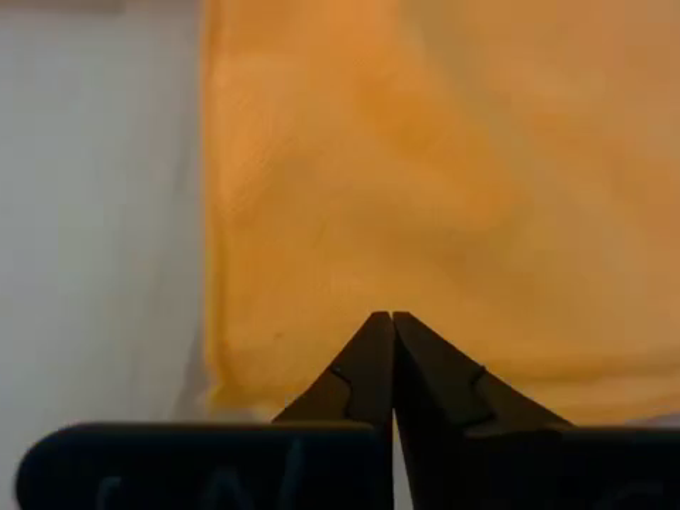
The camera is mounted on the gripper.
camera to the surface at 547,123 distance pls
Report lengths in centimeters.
15.5 cm.
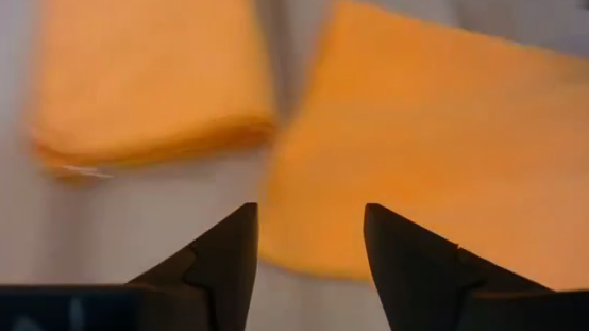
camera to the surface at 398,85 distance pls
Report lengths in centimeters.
23.9 cm.
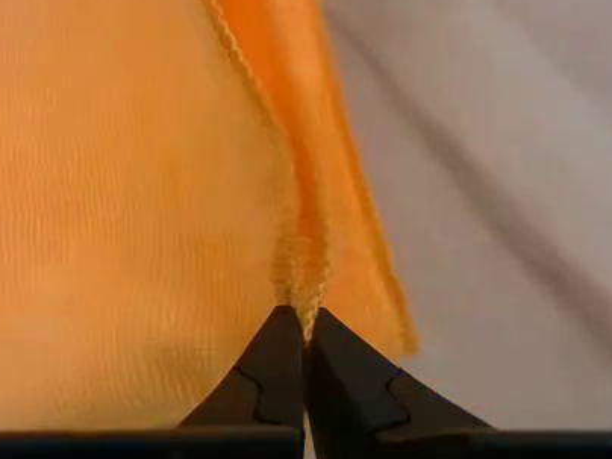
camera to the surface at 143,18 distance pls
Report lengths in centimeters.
16.2 cm.
